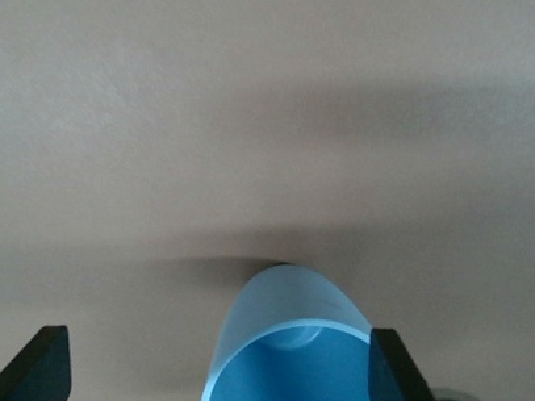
Question: Is the blue cup at pixel (280, 396) beyond where the jaws end up after a 0.2 metres advance along their pointing direction?
Answer: No.

Question: The blue cup at pixel (280, 396) — how much sideways and how much up or down to line up?
Answer: Move the gripper 0.024 metres to the right and 0.051 metres down.

